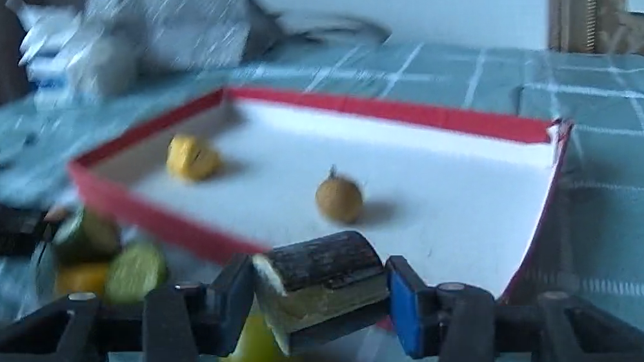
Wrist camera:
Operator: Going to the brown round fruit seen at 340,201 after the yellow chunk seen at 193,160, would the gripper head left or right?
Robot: right
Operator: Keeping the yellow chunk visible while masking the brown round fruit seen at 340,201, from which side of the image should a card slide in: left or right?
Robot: right
